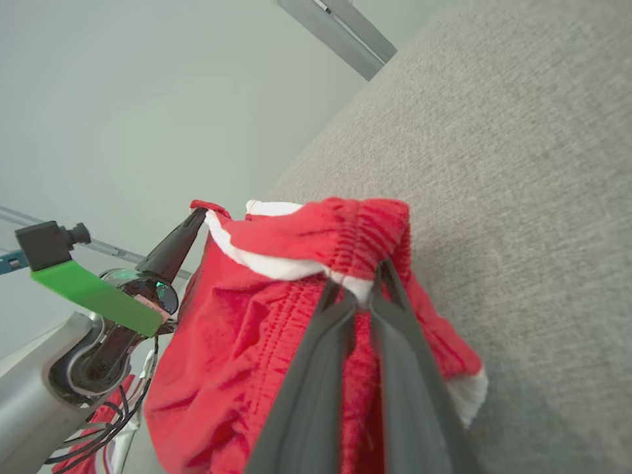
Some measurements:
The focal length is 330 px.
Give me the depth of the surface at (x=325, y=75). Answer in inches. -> 22.8in
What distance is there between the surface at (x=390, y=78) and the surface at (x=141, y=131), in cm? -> 66.7cm
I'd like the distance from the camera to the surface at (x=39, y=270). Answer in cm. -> 23.6cm
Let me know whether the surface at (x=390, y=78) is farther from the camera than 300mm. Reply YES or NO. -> NO
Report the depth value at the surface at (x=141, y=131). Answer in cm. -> 72.5cm
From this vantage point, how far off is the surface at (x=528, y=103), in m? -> 0.109m
